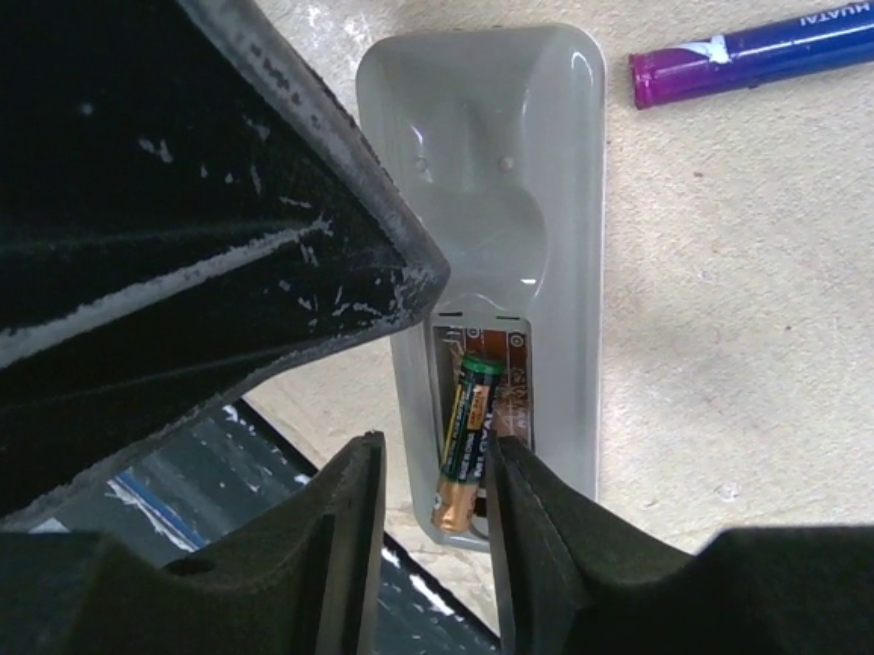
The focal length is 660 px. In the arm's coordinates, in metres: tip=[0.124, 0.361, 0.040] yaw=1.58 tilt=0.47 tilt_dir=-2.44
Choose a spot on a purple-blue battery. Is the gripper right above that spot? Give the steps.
Purple-blue battery: at (839, 37)
Where the gripper would land: (443, 420)
Gap right in the picture: about 0.067 m
Gap up in the picture: about 0.083 m
Picture right, in the arm's axes = (cos(yaw), sin(yaw)) = (cos(1.58), sin(1.58)) = (-0.009, 1.000)
Picture up, in the arm's axes = (-sin(yaw), cos(yaw)) = (-1.000, -0.009)
Move = gap right * picture right + gap up * picture up = 0.067 * (-0.009, 1.000) + 0.083 * (-1.000, -0.009) = (-0.084, 0.066) m
Target = tip + move = (0.124, 0.361) + (-0.084, 0.066) = (0.040, 0.427) m
Length of the move = sqrt((-0.084)^2 + 0.066^2) = 0.107 m
Lined up (within 0.02 m)? 0.107 >= 0.02, so no
